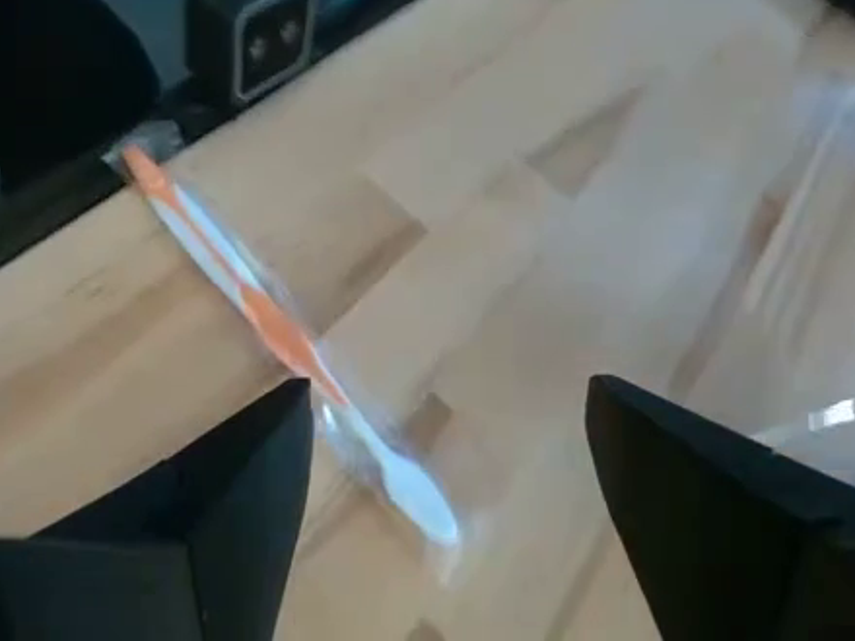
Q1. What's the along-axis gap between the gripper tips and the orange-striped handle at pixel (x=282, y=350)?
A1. ~10.6 centimetres

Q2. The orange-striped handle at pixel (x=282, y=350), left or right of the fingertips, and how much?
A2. 5.3 centimetres to the left

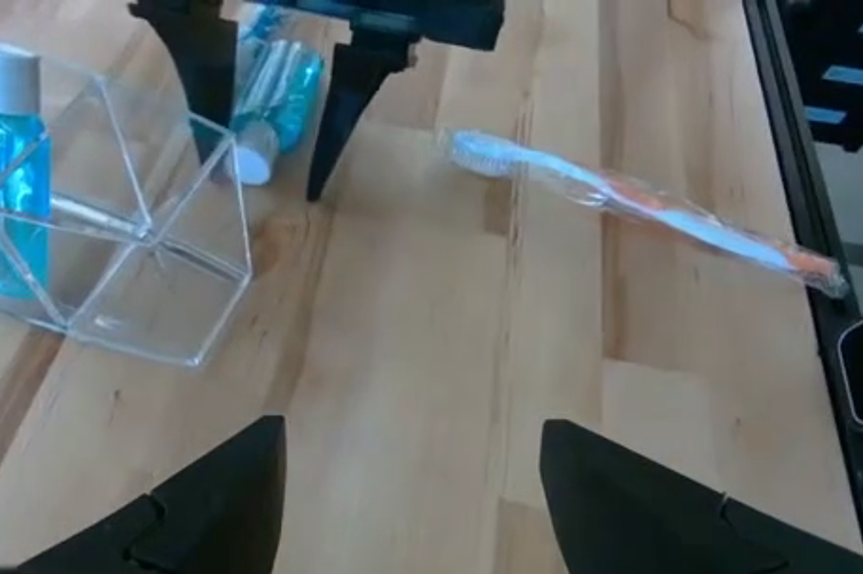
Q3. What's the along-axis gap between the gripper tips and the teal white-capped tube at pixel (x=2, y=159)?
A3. ~13.6 centimetres

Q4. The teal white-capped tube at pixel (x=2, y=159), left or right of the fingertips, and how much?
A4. 14.0 centimetres to the left

